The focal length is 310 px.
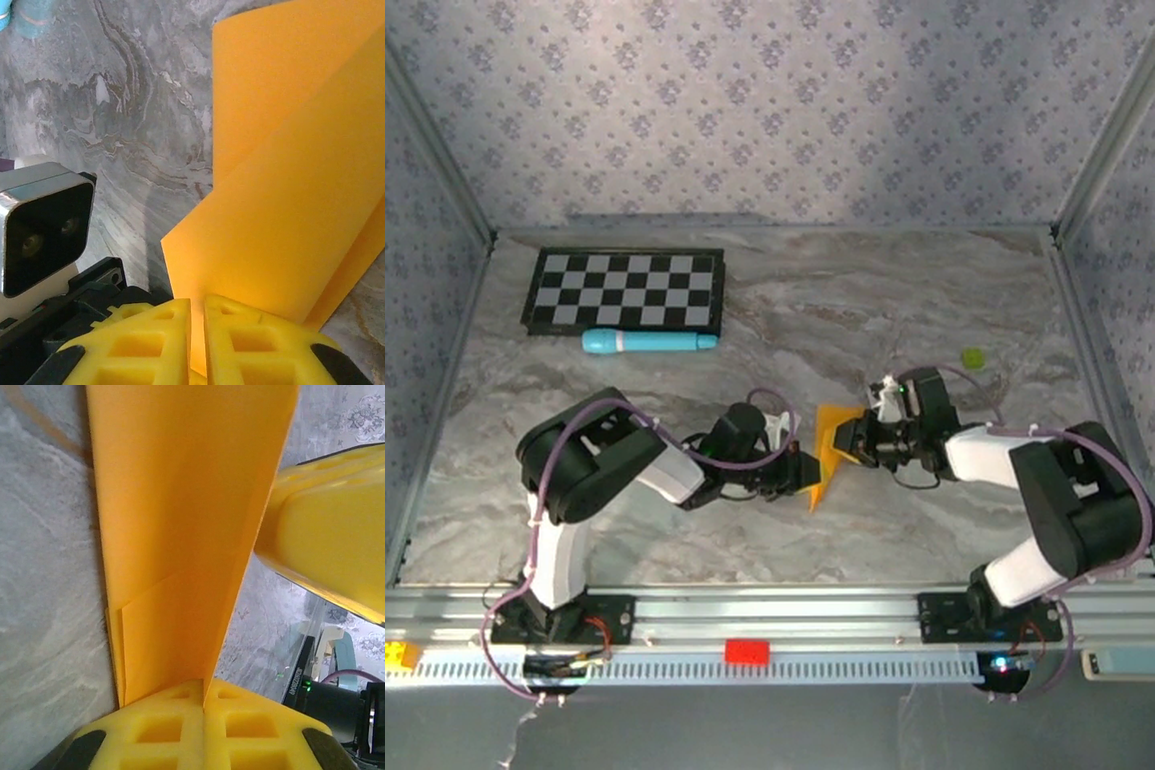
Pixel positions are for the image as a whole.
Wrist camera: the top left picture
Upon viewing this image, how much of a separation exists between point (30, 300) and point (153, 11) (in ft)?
0.470

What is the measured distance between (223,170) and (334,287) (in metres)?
0.051

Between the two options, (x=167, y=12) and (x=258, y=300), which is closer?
(x=258, y=300)

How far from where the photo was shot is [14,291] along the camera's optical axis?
0.117 m

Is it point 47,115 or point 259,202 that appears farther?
point 47,115

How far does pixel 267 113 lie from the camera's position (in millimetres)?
91

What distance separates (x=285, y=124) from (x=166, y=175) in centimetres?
8.1

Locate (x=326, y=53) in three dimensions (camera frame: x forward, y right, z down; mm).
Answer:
(75, 32, -33)

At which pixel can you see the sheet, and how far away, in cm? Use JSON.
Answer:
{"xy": [314, 184], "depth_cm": 7.5}

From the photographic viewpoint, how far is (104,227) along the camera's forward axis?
23.6 centimetres

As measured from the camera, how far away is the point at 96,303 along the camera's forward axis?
144 millimetres

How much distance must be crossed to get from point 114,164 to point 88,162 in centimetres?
5.1

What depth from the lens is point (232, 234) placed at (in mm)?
86

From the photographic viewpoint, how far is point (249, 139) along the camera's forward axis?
0.323 feet

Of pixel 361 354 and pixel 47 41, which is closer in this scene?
pixel 361 354

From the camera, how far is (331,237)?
7.6 centimetres

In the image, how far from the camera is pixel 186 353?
0.067 m

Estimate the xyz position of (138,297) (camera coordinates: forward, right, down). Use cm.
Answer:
(15.2, -2.6, 5.1)
